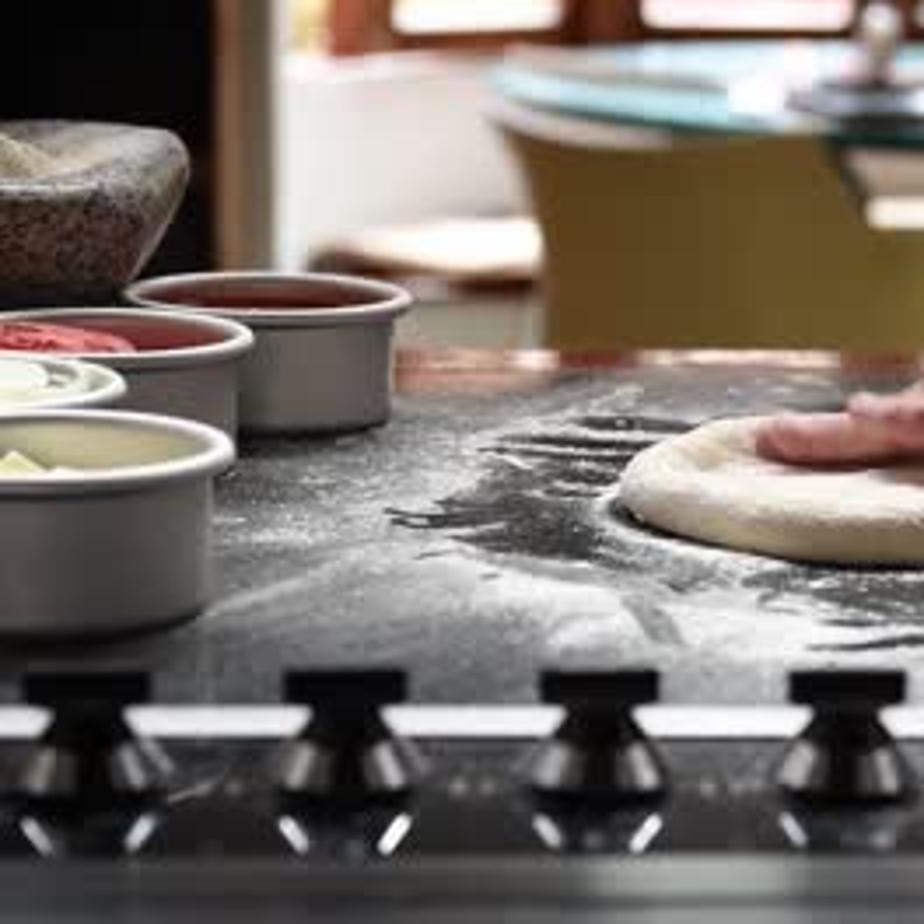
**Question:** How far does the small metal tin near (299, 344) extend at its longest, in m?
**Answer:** About 0.15 m.

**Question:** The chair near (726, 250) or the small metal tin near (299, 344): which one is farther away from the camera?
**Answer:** The chair.

